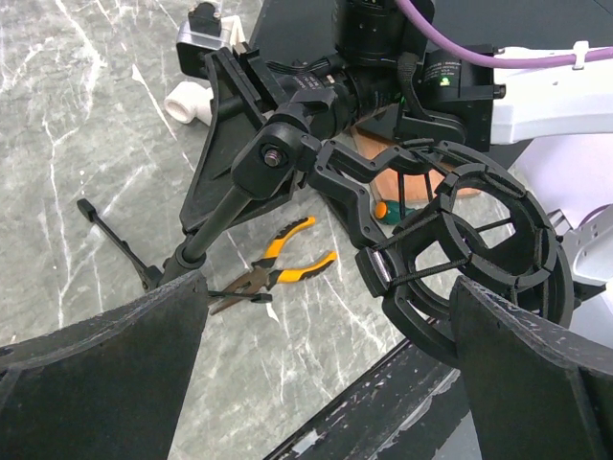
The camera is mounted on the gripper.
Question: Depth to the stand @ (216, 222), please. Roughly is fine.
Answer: 0.25 metres

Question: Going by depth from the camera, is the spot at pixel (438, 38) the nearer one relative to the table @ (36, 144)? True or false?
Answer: True

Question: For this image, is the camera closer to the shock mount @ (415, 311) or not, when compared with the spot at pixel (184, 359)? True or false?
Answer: False

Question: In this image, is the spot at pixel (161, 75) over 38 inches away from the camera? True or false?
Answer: False

